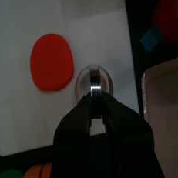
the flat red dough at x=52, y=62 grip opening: 8 cm
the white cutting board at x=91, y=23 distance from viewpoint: 22 cm
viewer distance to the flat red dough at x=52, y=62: 22 cm
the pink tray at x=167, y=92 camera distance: 24 cm
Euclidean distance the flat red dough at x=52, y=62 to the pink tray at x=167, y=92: 23 cm
